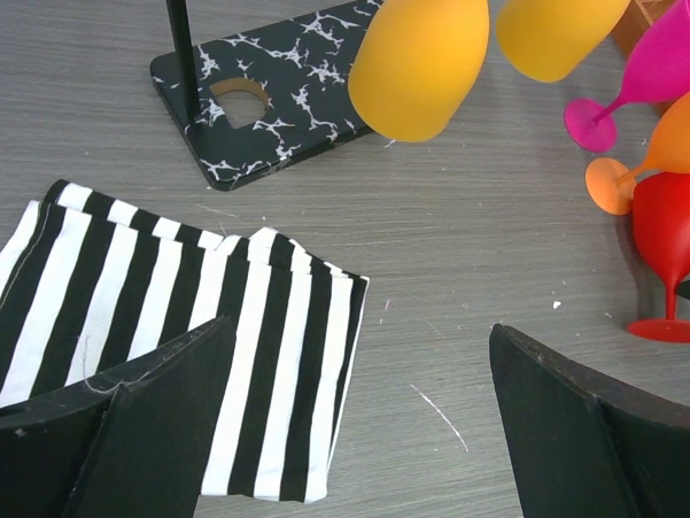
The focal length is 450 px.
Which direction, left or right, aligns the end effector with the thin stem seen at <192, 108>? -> Confirmed: left.
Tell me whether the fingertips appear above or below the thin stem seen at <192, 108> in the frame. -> The fingertips appear below the thin stem seen at <192, 108> in the frame.
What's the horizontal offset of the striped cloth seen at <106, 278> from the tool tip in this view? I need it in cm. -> Something like 20.6 cm left.
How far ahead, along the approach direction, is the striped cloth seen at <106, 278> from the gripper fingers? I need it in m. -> Looks like 0.142 m.
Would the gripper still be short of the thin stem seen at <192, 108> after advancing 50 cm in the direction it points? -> no
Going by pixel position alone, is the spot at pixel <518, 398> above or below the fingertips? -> The spot at pixel <518, 398> appears below the fingertips in the shot.
